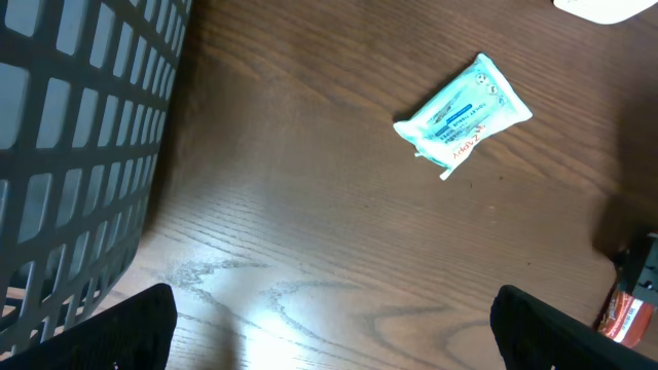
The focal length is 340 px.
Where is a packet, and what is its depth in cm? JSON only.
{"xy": [476, 107], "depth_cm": 34.1}
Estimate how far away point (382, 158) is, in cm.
36.3
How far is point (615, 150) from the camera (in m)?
0.42
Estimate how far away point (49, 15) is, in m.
0.11
